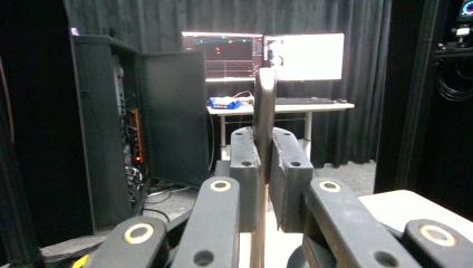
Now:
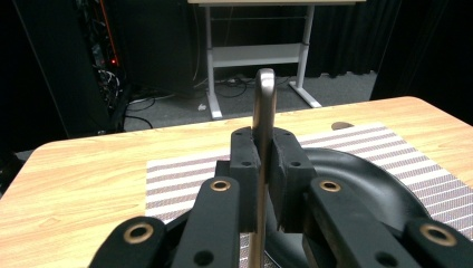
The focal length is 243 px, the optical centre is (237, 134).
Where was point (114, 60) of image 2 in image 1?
[139, 158]
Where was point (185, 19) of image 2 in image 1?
[205, 124]
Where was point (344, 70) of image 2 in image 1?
[345, 161]
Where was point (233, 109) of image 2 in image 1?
hidden
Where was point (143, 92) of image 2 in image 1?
[160, 185]
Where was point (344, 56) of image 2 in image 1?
[343, 148]
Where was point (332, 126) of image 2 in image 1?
hidden
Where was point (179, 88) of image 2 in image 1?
[195, 182]
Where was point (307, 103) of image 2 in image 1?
hidden
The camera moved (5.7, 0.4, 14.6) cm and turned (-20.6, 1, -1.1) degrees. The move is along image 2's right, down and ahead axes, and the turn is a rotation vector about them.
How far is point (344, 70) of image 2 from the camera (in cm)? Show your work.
In image 1: (345, 161)
Lens distortion: small
Without the rotation = (345, 161) rotated by (20.6, -1, 1.1) degrees = (343, 74)
Shift in y = 74 - 70 = 4 px, too small to triangulate
Depth by eye: about 230.8 cm
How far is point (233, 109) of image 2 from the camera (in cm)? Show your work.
In image 1: hidden, so can't triangulate
Depth by eye: about 175.8 cm
